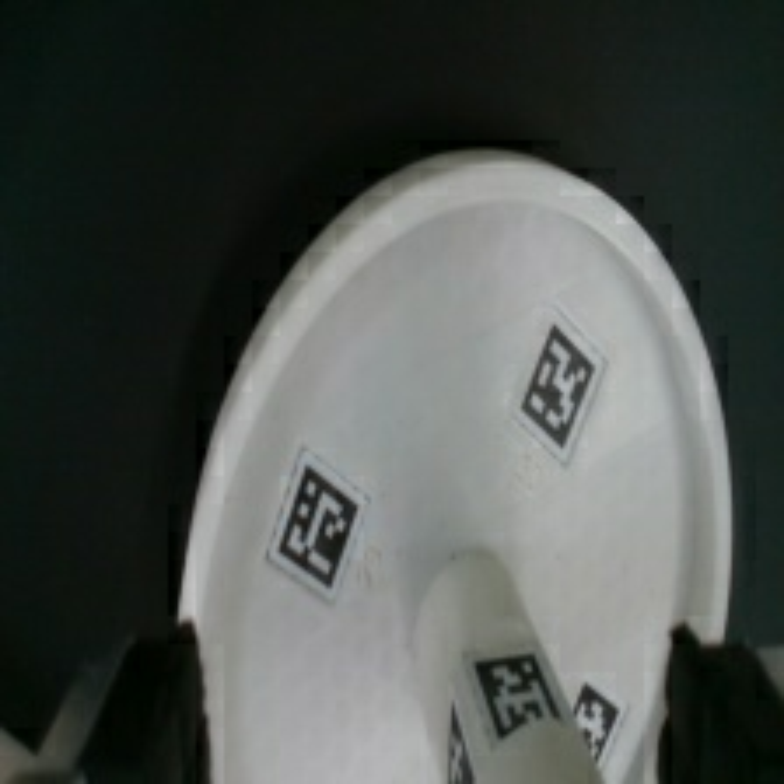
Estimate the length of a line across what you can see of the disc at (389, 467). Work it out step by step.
Physical size ~ 18.2 cm
Opposite edges: (204, 467), (726, 467)
Size in pixels = 726 - 204 = 522 px
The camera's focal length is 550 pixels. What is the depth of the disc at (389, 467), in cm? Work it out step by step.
Depth = focal length * physical size / size in pixels = 550 * 18.2 / 522 = 19.2 cm
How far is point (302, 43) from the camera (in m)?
0.162
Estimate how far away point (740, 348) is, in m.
0.214
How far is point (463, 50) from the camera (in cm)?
17.2
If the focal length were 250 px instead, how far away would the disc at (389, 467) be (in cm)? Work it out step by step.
Depth = focal length * physical size / size in pixels = 250 * 18.2 / 522 = 8.7 cm
